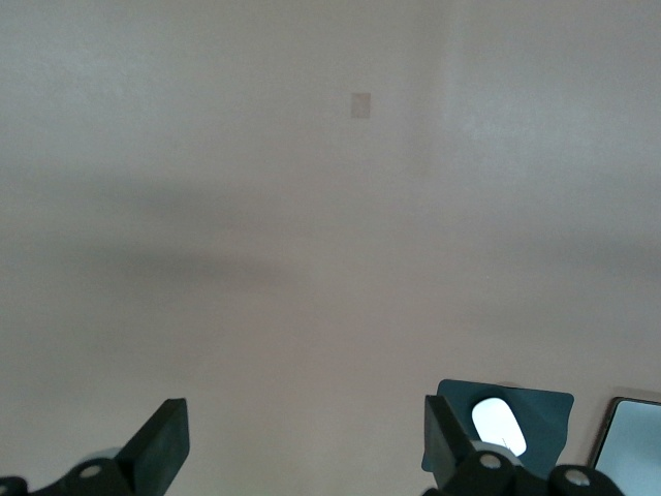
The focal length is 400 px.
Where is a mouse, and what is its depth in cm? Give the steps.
Location: (498, 424)
Endpoints: (480, 437), (517, 420)
Apparent span = sqrt((517 - 480)**2 + (437 - 420)**2) = 41 px
True span ~ 5.8 cm
Depth = focal length * true span / apparent span = 400 * 5.8 / 41 = 56.6 cm
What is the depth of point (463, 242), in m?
0.531
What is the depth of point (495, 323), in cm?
56.1
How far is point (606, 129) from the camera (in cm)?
49.4
